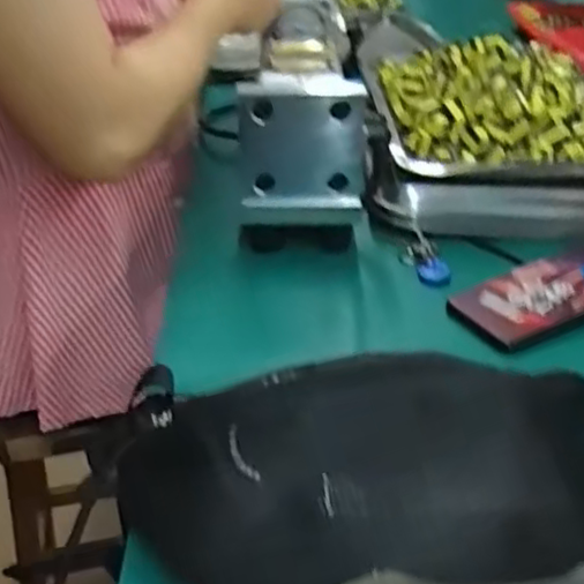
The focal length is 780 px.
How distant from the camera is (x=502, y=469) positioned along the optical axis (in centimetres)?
38.5

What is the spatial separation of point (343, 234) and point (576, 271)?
197 millimetres

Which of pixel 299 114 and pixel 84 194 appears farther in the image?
pixel 84 194

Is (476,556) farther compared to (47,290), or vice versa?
(47,290)

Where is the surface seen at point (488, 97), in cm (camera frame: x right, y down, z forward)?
(19.4, -19.1, 78.0)

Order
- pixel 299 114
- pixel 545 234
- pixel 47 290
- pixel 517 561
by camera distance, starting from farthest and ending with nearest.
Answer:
1. pixel 47 290
2. pixel 545 234
3. pixel 299 114
4. pixel 517 561

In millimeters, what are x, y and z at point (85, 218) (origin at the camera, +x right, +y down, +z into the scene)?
(-201, -71, 765)

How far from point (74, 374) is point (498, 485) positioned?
1.803 feet

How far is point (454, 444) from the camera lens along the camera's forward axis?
38.7 cm

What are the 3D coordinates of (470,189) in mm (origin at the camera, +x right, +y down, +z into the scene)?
(166, -95, 732)

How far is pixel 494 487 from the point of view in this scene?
38.1 centimetres

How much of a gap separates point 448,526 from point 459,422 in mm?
52

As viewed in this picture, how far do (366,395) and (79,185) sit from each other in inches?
17.72

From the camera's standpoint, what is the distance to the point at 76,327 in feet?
2.662

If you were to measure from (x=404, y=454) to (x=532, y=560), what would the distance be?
0.078 meters

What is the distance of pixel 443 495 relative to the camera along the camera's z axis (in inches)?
14.85

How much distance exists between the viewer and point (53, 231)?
772 mm

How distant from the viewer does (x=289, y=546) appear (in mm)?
374

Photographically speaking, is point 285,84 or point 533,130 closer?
point 285,84

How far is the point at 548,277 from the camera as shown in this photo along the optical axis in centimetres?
63.0

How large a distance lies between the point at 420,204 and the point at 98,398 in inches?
15.34

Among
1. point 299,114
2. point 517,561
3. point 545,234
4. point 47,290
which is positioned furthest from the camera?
point 47,290

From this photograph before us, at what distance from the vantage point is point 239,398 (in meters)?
0.405
